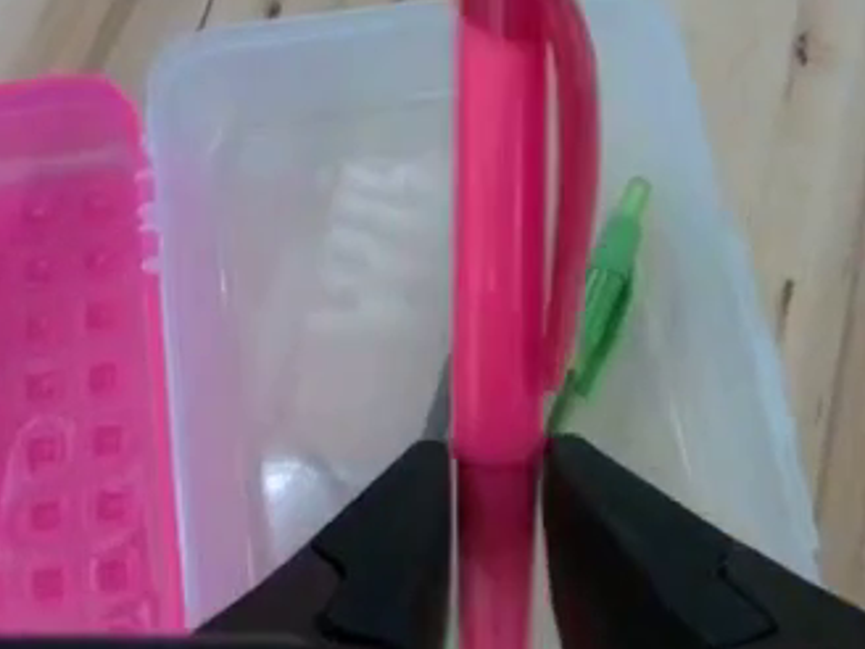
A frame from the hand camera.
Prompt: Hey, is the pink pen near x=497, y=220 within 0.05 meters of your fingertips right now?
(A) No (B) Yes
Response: (B) Yes

